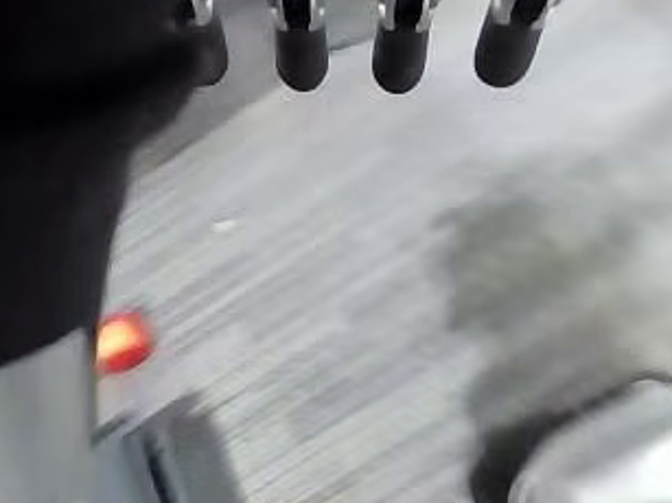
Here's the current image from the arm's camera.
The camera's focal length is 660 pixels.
Prompt: ok so the point at (x=421, y=1) and the point at (x=368, y=420), which one is further away from the camera in this shot
Response: The point at (x=368, y=420).

Prompt: Estimate the camera's range to the point at (x=309, y=47). In centimeters, please.
Response: Around 18.8 cm.

Prompt: Is the camera more than 100 cm away from the point at (x=224, y=189)?
Response: No.

Prompt: Find the real distance, not the image one, between the point at (x=66, y=243) and the point at (x=292, y=425). In centimeters, please.
Response: Around 59.3 cm.

